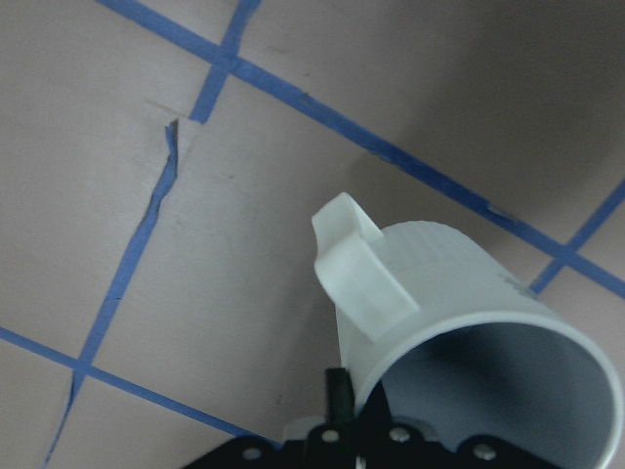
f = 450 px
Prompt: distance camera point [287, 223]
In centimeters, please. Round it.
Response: 29 cm

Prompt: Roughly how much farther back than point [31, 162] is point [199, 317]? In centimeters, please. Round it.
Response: 5 cm

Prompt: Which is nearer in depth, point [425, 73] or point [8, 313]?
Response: point [425, 73]

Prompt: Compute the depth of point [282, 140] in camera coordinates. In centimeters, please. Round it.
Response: 27 cm

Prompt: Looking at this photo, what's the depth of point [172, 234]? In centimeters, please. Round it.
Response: 29 cm

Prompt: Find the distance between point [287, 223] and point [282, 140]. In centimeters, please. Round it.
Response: 5 cm

